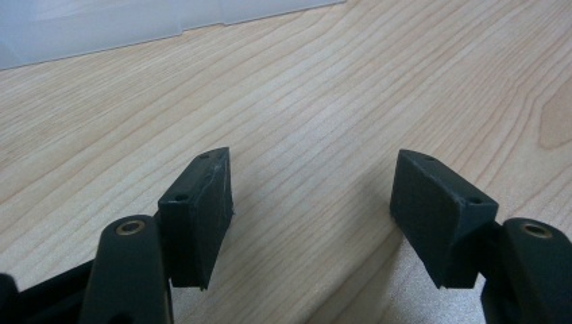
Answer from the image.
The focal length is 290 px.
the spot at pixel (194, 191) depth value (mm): 68
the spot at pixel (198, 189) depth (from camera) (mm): 69
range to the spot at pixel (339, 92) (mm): 134
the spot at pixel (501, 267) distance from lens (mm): 60
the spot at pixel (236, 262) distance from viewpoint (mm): 99
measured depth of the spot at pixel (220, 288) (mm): 95
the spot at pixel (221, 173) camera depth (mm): 84
